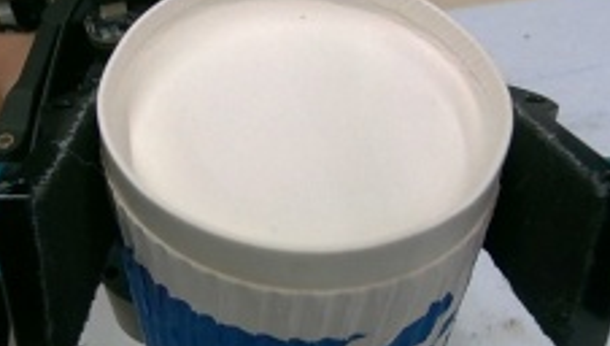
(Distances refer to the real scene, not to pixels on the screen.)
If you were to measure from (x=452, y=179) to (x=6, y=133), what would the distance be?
4.81 inches

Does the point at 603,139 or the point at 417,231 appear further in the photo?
the point at 603,139

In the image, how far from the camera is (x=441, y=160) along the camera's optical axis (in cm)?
8.6

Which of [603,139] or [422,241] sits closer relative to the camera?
[422,241]

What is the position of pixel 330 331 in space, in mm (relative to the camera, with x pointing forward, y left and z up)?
(79, -3, -21)

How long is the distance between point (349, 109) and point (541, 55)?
15.66 inches

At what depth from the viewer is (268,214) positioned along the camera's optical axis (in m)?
0.076

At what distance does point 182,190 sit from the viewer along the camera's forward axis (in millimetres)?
78

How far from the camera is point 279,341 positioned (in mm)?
80

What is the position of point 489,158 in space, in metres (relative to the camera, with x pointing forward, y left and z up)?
(0.086, -0.026, 0.002)

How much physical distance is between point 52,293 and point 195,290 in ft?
0.063

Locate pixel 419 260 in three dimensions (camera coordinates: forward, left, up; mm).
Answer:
(79, -15, -11)

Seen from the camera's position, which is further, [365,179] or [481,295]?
[481,295]

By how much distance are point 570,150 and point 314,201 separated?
3.8 centimetres

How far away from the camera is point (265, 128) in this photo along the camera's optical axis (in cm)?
8.6

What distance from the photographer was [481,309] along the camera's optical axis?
0.871 feet

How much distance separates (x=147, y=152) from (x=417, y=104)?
1.65 inches

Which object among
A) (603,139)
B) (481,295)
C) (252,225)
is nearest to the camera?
(252,225)

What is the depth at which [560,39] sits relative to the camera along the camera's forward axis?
0.462 meters

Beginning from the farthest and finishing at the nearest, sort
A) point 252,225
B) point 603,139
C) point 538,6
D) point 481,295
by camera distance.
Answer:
point 538,6 → point 603,139 → point 481,295 → point 252,225

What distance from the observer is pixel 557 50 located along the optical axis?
44.6 cm

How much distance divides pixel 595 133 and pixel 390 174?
1.054 feet

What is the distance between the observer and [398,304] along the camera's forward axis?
0.265 feet
